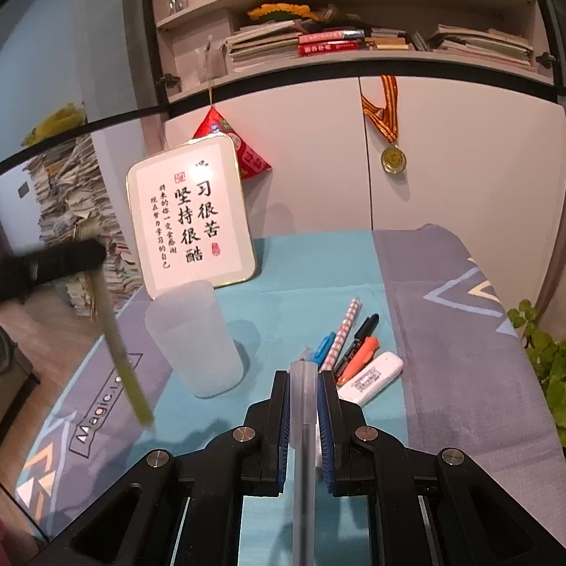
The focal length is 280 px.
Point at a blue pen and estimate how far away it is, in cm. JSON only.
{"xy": [320, 347], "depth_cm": 29.3}
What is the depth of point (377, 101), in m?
0.473
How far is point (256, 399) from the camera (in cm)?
25.9
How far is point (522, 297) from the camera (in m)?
0.661
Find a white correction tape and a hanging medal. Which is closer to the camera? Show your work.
White correction tape: at (371, 378), depth: about 24.0 cm
Hanging medal: at (394, 158), depth: about 53.5 cm
Compare the depths: 24.0 < 53.5
Closer: white correction tape
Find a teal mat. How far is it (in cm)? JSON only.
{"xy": [287, 277], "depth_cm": 41.9}
